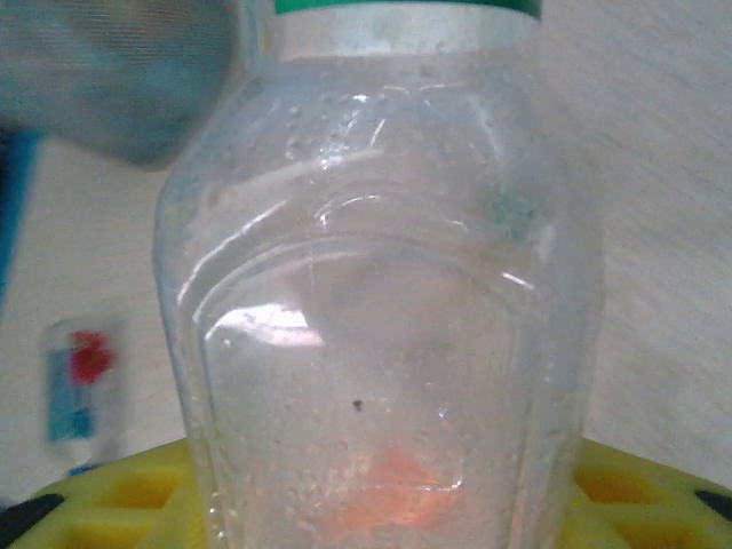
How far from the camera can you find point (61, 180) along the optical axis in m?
0.608

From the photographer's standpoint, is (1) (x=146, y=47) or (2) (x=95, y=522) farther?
(1) (x=146, y=47)

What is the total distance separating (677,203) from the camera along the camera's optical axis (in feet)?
0.752

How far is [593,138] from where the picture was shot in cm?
25.8

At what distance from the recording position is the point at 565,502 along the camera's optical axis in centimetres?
6.1

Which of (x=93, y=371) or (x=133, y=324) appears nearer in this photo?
(x=93, y=371)

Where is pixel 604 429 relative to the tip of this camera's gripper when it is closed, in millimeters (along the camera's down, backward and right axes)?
(42, -133, 119)

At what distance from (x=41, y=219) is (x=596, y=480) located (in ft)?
2.432

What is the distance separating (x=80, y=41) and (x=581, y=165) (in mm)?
366

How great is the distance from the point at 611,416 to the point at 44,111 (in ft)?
1.530

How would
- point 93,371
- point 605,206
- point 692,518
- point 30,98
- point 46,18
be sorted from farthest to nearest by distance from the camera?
point 93,371, point 30,98, point 46,18, point 605,206, point 692,518

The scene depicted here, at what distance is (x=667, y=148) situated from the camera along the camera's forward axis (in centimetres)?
23.7

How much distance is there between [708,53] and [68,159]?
704 mm

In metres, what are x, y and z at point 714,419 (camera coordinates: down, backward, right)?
(0.065, -0.204, 0.160)

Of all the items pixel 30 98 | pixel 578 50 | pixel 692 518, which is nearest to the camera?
pixel 692 518

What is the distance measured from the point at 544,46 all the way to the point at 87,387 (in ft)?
1.518

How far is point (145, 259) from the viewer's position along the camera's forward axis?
18.33 inches

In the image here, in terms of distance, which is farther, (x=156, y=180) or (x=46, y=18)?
(x=156, y=180)

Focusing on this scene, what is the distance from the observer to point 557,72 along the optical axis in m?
0.276

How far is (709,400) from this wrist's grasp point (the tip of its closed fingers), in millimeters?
196

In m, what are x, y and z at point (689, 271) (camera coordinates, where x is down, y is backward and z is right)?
(-0.004, -0.221, 0.160)

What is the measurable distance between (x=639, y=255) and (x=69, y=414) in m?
0.459

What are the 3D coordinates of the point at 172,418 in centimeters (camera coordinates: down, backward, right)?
(12.3, -39.4, -17.3)

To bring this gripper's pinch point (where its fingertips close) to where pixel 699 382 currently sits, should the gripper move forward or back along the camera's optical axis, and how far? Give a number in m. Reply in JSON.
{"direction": "forward", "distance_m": 0.117}

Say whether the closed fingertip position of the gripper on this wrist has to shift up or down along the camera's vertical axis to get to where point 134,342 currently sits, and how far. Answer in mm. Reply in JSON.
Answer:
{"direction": "down", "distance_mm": 29}

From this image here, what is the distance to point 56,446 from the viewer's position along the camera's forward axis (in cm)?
39.7

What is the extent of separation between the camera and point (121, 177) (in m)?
0.523
